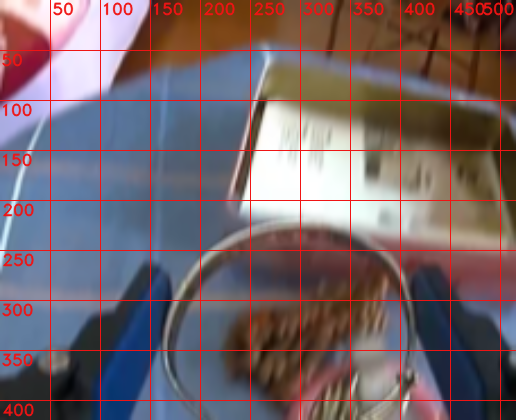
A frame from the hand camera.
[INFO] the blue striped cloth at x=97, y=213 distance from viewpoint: 25.7cm
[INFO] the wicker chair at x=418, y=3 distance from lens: 102.1cm
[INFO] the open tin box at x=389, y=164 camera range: 32.4cm
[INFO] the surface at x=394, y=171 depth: 31.9cm
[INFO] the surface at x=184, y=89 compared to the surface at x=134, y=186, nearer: The surface at x=134, y=186
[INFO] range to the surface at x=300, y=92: 33.3cm
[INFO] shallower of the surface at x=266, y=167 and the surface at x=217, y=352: The surface at x=217, y=352
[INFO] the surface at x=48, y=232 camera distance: 24.1cm
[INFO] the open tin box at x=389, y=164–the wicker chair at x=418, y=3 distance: 91.5cm
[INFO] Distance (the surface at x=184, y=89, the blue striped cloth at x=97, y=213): 13.2cm
